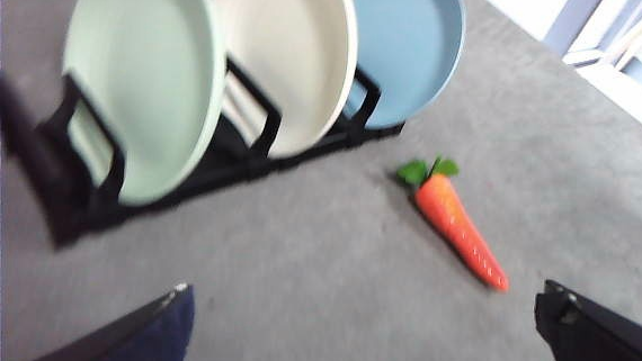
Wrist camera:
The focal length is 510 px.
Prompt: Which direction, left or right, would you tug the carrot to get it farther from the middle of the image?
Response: Right.

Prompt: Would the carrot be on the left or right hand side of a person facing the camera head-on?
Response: Left.

